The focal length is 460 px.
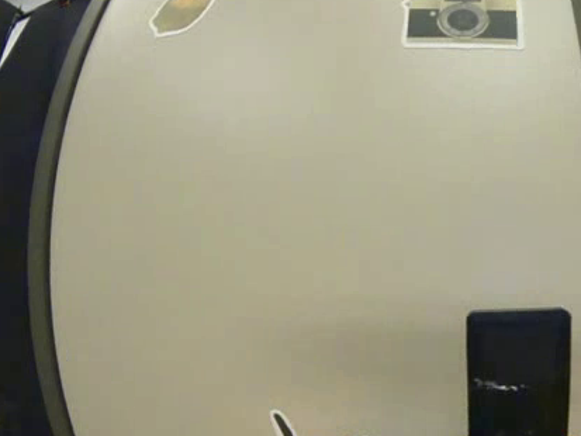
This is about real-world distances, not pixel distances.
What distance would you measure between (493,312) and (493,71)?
0.107m

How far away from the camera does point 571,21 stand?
14.7 cm

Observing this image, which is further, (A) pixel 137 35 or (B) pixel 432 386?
(A) pixel 137 35

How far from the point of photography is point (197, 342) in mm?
182

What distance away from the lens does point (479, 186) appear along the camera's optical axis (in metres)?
0.150

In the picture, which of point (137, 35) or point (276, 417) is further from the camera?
point (137, 35)

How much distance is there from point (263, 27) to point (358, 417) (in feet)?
0.637

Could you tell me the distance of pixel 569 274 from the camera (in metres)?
0.133

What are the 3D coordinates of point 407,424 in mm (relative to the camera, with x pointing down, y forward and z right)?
(87, 147, 38)

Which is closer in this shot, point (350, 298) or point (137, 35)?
point (350, 298)

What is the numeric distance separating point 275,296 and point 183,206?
0.060m

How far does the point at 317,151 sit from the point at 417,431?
127mm

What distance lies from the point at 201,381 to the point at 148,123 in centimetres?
13.4

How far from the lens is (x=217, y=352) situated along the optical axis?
0.178 meters

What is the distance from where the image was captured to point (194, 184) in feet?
0.632

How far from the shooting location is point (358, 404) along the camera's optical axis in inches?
6.09

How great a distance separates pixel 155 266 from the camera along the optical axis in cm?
19.4

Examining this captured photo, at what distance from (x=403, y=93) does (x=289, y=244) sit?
7.9 cm

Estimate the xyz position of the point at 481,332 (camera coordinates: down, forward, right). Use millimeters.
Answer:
(39, 119, 55)

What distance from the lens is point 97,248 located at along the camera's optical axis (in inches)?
8.23

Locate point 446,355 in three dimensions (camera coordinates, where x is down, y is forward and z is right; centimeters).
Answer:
(5.6, 14.5, 5.3)
